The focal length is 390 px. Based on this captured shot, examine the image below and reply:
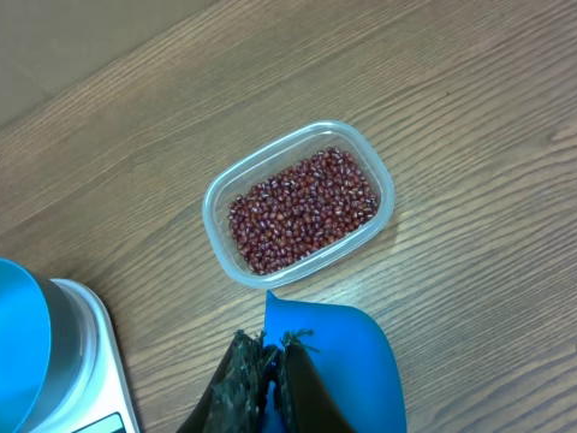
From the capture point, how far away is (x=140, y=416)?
0.380 metres

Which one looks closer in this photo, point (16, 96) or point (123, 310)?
point (123, 310)

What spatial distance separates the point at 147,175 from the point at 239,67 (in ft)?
0.569

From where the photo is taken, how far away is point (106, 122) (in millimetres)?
497

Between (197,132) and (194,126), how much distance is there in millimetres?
10

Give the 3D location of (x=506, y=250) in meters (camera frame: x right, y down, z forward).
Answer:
(0.198, 0.031, 0.358)

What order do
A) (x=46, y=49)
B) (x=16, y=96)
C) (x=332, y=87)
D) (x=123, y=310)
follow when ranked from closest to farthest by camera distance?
(x=123, y=310) → (x=332, y=87) → (x=46, y=49) → (x=16, y=96)

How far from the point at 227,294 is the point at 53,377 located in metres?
0.165

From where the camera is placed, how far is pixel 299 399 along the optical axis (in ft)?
0.205

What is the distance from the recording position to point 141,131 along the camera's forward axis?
1.579ft

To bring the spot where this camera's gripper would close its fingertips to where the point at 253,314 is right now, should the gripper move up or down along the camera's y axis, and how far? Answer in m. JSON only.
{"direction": "down", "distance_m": 0.063}

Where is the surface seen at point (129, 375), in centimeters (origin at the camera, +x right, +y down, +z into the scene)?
(-16.3, 16.3, 39.4)

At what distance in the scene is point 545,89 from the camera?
0.394 metres

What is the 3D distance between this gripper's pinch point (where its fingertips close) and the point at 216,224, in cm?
26.5

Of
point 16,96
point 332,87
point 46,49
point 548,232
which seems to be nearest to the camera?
point 548,232

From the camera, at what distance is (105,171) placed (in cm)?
47.5

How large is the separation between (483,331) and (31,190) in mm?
539

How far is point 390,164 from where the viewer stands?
403mm

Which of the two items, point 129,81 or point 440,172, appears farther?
point 129,81

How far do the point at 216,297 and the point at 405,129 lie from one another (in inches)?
10.37

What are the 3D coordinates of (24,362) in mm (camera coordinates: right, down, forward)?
(-265, 147, 381)

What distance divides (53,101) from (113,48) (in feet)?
0.373

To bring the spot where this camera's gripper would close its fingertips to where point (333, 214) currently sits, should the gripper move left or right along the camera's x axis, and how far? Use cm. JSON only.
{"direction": "right", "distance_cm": 4.3}

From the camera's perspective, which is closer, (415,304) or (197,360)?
(415,304)

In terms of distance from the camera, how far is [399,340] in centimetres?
35.3

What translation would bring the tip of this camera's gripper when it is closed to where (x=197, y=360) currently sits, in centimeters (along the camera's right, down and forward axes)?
(-8.8, 10.9, 29.0)

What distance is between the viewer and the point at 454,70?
1.376ft
